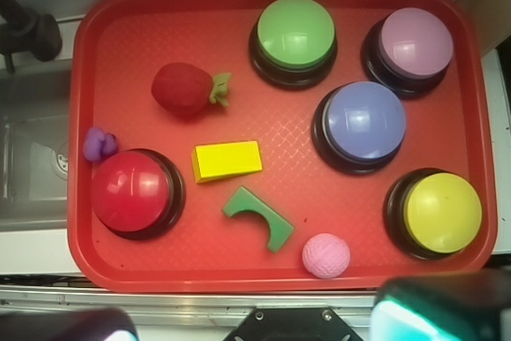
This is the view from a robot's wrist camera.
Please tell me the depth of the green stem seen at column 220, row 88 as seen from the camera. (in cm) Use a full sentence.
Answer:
In this image, the depth of the green stem seen at column 220, row 88 is roughly 28.1 centimetres.
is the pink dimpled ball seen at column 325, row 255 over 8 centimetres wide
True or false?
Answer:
false
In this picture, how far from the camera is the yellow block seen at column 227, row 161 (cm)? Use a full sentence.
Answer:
From the lens, the yellow block seen at column 227, row 161 is about 28.9 centimetres away.
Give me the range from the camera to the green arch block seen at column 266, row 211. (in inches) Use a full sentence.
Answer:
The green arch block seen at column 266, row 211 appears at a camera distance of 11.1 inches.
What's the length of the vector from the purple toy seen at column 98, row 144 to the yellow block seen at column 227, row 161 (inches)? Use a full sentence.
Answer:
Measured in 3D, the distance from the purple toy seen at column 98, row 144 to the yellow block seen at column 227, row 161 is 4.8 inches.
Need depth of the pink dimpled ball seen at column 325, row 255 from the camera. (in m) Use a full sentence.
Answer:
In camera coordinates, the pink dimpled ball seen at column 325, row 255 has a depth of 0.277 metres.
